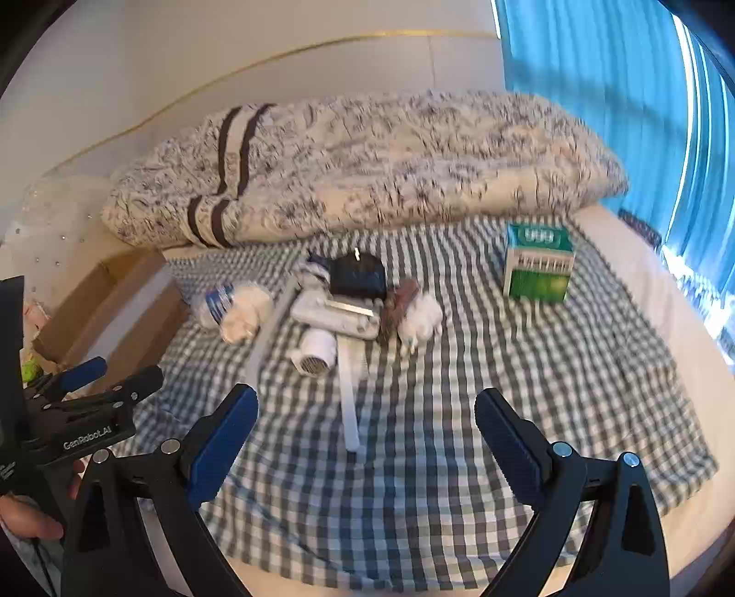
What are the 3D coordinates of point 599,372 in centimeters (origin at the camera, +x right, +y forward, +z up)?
(26.1, 23.4, -7.2)

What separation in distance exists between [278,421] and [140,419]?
0.23 meters

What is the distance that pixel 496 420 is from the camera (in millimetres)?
86

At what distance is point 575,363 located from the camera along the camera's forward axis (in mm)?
251

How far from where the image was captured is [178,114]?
1.03m

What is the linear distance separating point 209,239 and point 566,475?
2.471 ft

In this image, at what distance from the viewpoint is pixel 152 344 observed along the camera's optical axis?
1.161ft

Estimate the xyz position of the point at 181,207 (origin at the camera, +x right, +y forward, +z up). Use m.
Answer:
(-0.490, 0.597, 0.266)

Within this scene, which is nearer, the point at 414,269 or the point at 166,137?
the point at 414,269

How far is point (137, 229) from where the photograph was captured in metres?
0.68

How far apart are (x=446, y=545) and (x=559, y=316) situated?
0.984 ft

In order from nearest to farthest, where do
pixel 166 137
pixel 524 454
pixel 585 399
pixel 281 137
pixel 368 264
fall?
pixel 524 454 < pixel 585 399 < pixel 368 264 < pixel 281 137 < pixel 166 137

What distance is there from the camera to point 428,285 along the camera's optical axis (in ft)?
1.30

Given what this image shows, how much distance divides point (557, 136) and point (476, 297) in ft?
1.80

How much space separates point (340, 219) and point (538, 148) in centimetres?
50.0

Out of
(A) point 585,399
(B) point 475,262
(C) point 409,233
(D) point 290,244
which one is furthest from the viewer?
(D) point 290,244

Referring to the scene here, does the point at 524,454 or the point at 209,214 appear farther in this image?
the point at 209,214

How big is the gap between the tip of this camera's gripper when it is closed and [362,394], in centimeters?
17.2

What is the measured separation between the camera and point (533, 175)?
45.7cm

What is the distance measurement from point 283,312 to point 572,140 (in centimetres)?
76.1

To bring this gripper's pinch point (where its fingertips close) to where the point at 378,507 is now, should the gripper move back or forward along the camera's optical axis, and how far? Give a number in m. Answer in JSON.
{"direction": "forward", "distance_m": 0.065}

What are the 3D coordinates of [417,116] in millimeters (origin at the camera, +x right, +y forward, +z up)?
(137, 639, 525)

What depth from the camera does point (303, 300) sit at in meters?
0.35

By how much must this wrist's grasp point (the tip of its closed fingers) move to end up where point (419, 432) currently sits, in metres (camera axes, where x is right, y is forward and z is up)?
(0.048, 0.118, -0.080)

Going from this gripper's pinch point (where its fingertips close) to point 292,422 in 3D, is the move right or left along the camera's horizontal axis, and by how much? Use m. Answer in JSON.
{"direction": "left", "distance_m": 0.079}

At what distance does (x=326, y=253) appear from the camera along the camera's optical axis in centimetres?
51.4

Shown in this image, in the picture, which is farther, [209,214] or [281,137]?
[281,137]
